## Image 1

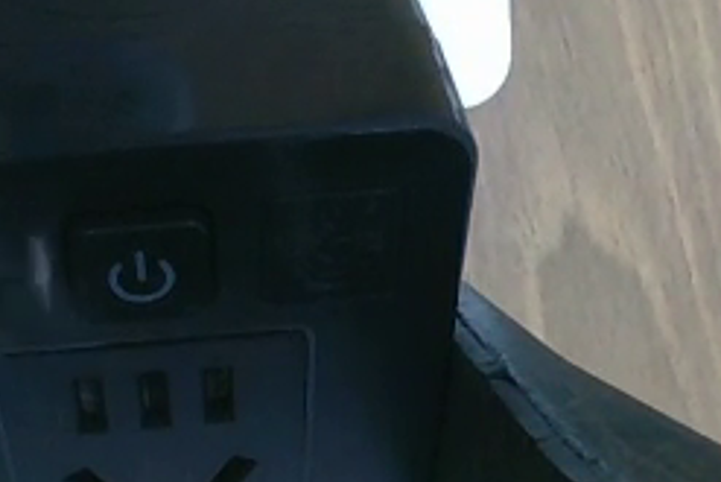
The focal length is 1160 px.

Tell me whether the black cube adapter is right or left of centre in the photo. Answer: left
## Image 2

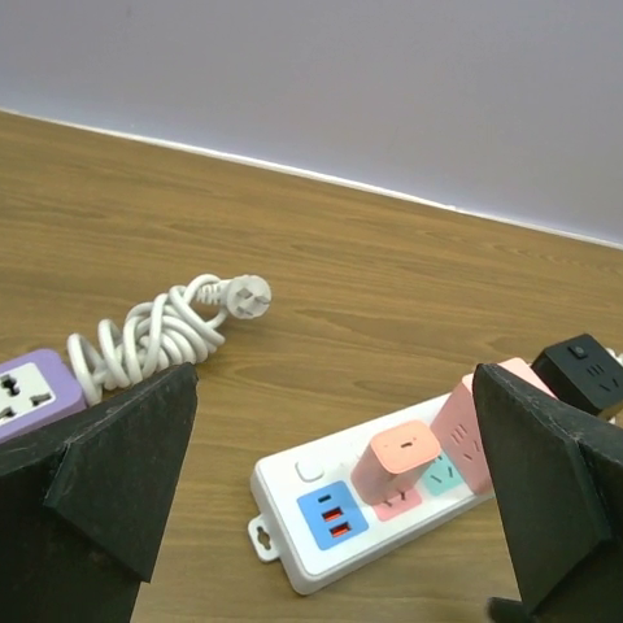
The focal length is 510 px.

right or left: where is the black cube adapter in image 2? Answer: right
